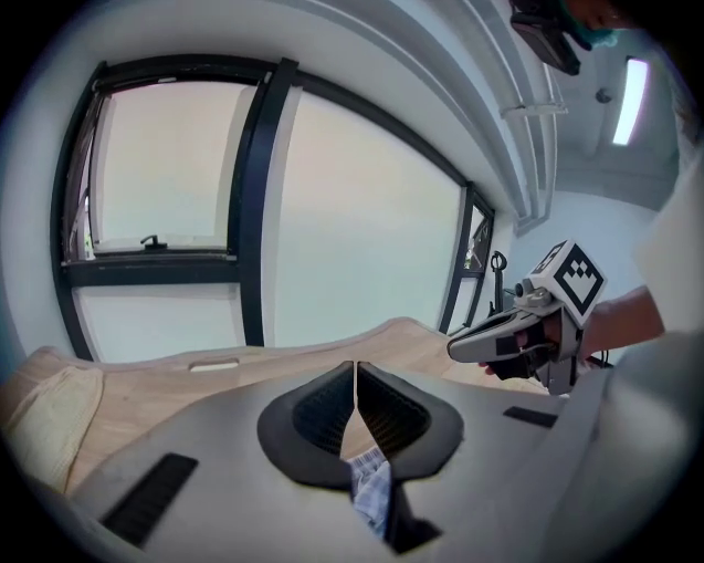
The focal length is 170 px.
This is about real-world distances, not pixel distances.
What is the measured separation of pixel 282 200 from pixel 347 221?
330 mm

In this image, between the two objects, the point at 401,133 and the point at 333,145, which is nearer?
the point at 333,145

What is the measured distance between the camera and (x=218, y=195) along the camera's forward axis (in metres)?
0.544

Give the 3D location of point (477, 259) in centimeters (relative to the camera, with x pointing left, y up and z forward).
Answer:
(-175.3, 30.7, 198.6)

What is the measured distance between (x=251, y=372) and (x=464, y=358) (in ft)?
1.252

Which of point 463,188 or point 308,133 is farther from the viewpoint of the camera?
point 463,188

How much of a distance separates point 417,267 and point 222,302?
1.209 metres

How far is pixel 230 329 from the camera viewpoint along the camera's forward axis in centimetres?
60.9

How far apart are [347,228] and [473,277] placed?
1855mm

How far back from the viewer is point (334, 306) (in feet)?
2.943

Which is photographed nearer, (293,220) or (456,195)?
(293,220)

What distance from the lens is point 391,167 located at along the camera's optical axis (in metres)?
0.874

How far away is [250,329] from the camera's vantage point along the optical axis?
58.2 centimetres

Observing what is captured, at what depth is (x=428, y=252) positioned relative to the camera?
1.244m

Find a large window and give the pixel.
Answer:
[274,229]

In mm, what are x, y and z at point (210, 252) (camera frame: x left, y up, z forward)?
(535, 108, 518)

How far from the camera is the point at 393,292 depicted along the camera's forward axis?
3.709 ft

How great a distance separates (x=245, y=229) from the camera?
50.1 cm
